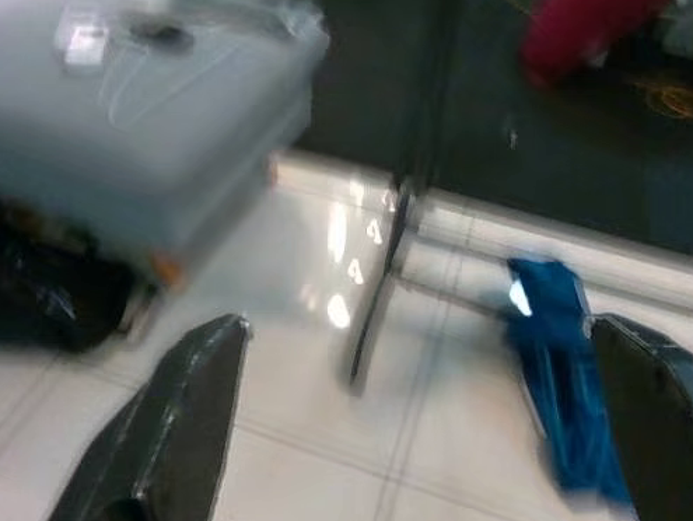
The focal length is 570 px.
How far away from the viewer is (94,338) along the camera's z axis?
922 millimetres

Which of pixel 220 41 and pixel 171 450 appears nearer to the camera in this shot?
pixel 171 450

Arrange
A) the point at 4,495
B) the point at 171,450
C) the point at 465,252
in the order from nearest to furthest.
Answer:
the point at 171,450 → the point at 4,495 → the point at 465,252

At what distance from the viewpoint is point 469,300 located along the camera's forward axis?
3.511ft

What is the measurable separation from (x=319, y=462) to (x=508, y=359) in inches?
14.66

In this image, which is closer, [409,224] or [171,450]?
[171,450]

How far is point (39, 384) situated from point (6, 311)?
0.124 meters

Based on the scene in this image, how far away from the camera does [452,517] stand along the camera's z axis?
31.45 inches

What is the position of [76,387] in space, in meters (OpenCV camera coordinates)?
(-0.421, 0.199, 0.914)

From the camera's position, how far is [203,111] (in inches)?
32.74

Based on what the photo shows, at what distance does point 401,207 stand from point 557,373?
362 millimetres

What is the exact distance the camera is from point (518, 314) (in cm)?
90.3

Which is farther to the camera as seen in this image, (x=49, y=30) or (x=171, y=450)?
(x=49, y=30)

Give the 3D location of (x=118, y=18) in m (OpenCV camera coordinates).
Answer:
(-0.385, -0.409, 0.986)

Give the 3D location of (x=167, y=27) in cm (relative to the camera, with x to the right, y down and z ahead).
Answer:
(-28.9, -37.8, 94.1)

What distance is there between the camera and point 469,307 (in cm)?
106.0

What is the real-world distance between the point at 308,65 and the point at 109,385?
0.632 metres

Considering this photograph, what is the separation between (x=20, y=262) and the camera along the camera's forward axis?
0.989 metres

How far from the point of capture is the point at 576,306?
0.875 m

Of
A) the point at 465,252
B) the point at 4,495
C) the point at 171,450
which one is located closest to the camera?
the point at 171,450

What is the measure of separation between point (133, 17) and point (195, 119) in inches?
12.43

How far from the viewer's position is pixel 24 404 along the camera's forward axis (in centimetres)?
89.0

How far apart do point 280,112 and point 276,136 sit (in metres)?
0.054
